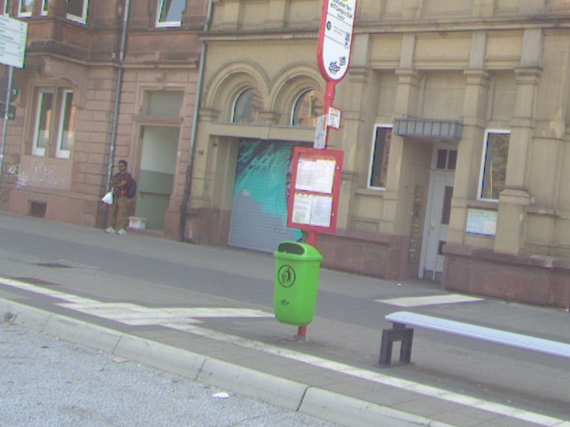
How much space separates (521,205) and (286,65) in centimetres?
668

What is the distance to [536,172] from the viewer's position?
12907 millimetres

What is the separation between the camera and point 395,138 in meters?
14.8

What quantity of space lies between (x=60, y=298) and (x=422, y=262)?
28.6ft

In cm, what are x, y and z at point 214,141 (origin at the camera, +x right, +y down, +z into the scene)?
(-161, -164, 1883)

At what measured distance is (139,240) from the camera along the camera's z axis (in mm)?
18219

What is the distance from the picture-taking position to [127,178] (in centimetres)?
1961

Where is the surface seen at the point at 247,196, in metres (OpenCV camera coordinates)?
(-0.84, -0.38, 18.96)

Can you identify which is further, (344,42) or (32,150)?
(32,150)

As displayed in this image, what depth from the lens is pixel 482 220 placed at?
1350cm

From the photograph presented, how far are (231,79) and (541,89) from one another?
8.08 metres

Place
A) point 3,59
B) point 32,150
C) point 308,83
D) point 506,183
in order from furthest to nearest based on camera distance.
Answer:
point 32,150 > point 3,59 > point 308,83 > point 506,183

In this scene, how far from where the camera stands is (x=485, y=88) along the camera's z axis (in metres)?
13.8

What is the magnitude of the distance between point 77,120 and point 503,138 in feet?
49.9

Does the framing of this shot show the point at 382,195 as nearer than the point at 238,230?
Yes

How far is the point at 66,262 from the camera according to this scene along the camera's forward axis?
13323mm

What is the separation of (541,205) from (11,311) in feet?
28.5

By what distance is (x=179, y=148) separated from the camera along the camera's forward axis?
21592 millimetres

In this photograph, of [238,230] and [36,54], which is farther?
[36,54]

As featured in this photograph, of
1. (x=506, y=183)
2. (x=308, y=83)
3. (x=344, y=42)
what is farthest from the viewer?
(x=308, y=83)

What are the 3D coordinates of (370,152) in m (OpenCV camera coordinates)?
(1.76, -1.19, 15.55)

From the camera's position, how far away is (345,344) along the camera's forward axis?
7397 millimetres

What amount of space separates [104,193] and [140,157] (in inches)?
54.4
